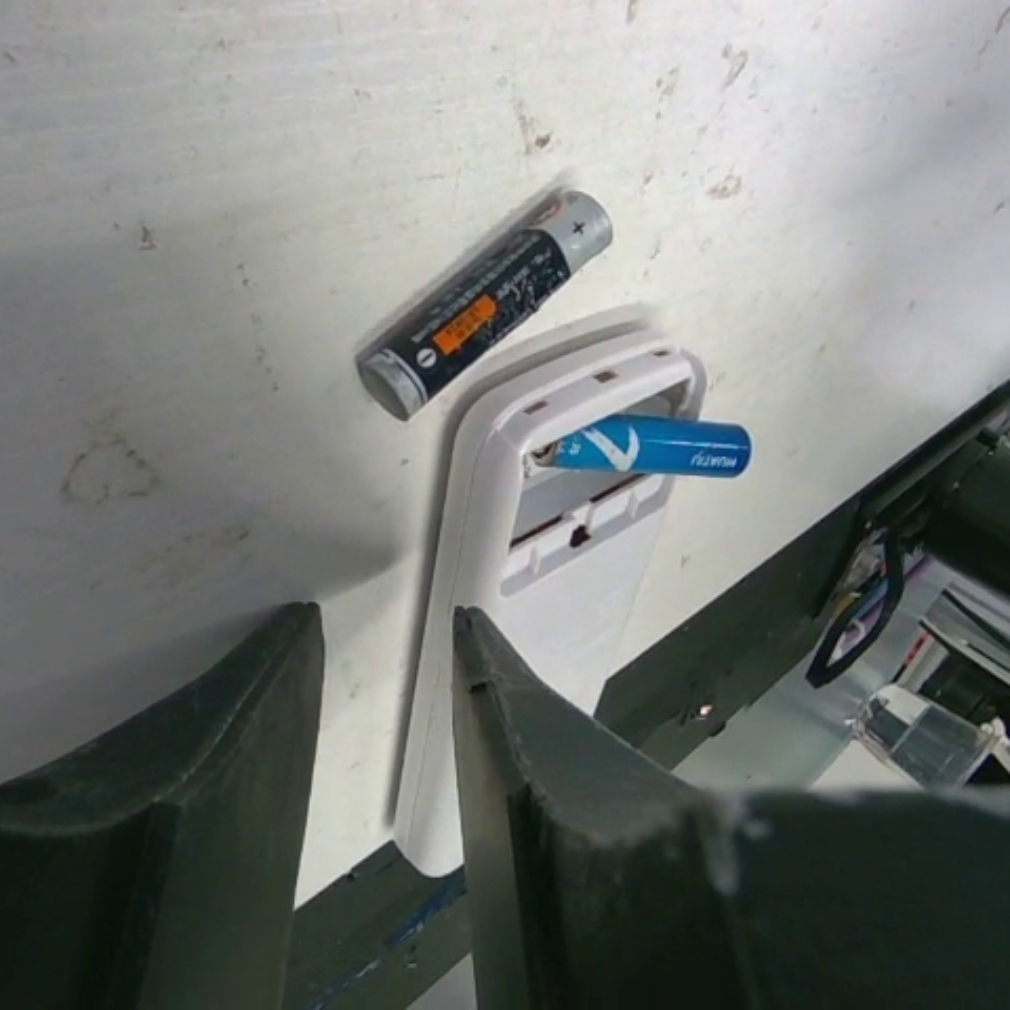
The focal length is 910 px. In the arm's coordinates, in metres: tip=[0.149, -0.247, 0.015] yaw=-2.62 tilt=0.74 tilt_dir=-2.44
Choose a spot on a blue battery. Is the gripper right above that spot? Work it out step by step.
Blue battery: at (638, 442)
Spot straight below the gripper: (346, 587)
Error right in the picture ~ 0.050 m
Error up in the picture ~ 0.016 m
Picture right, in the arm's axes = (cos(yaw), sin(yaw)) = (cos(-2.62), sin(-2.62)) = (-0.867, -0.498)
Picture up, in the arm's axes = (-sin(yaw), cos(yaw)) = (0.498, -0.867)
Move = error right * picture right + error up * picture up = 0.050 * (-0.867, -0.498) + 0.016 * (0.498, -0.867) = (-0.035, -0.039) m
Goal = tip + move = (0.149, -0.247) + (-0.035, -0.039) = (0.114, -0.286) m
Distance to move = sqrt((-0.035)**2 + (-0.039)**2) = 0.052 m
Lined up (within 0.02 m)? 0.052 >= 0.02, so no
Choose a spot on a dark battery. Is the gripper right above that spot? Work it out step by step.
Dark battery: at (501, 289)
Spot straight below the gripper: (346, 587)
Error right in the picture ~ 0.024 m
Error up in the picture ~ 0.051 m
Picture right, in the arm's axes = (cos(yaw), sin(yaw)) = (cos(-2.62), sin(-2.62)) = (-0.867, -0.498)
Picture up, in the arm's axes = (-sin(yaw), cos(yaw)) = (0.498, -0.867)
Move = error right * picture right + error up * picture up = 0.024 * (-0.867, -0.498) + 0.051 * (0.498, -0.867) = (0.005, -0.056) m
Goal = tip + move = (0.149, -0.247) + (0.005, -0.056) = (0.154, -0.303) m
Distance to move = sqrt(0.005**2 + (-0.056)**2) = 0.056 m
Lined up (within 0.02 m)? 0.056 >= 0.02, so no
